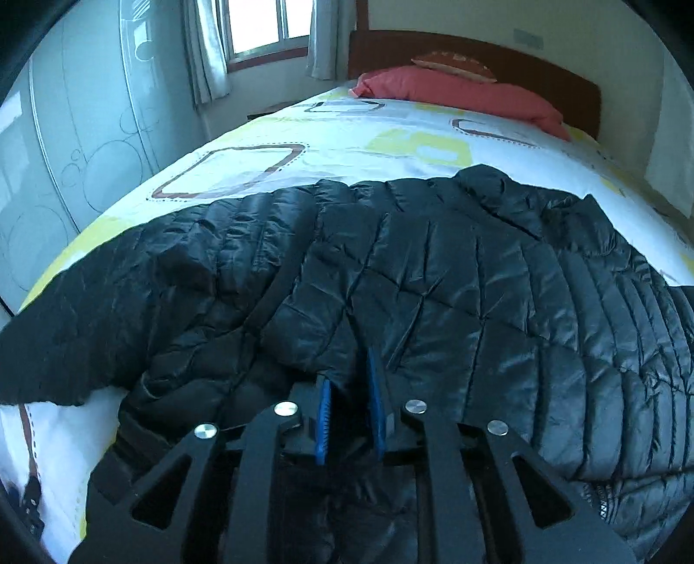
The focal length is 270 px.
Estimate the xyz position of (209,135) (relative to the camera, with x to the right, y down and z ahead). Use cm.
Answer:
(-117.1, -132.0, 177.6)

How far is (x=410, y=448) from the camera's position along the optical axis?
0.213 ft

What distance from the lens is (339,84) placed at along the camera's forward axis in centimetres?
126.2

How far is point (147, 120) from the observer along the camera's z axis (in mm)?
1192

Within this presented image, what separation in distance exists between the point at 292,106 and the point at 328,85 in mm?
788

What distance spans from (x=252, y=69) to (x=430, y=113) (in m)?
1.553

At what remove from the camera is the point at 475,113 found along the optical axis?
0.681m

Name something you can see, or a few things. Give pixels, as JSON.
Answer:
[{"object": "black puffer jacket", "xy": [433, 277]}]

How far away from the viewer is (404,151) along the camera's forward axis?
0.377 meters

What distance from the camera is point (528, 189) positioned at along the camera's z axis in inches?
8.85

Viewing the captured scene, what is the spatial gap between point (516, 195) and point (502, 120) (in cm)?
71.1

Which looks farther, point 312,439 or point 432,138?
point 432,138

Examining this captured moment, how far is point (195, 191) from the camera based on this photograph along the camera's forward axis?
13.13 inches

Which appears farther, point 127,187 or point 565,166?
point 127,187

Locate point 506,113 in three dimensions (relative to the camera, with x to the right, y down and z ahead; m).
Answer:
(0.579, -0.657, 0.703)

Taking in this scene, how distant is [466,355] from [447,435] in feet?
0.202

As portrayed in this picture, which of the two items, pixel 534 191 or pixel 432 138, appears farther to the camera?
pixel 432 138

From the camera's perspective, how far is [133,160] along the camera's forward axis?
4.019 ft
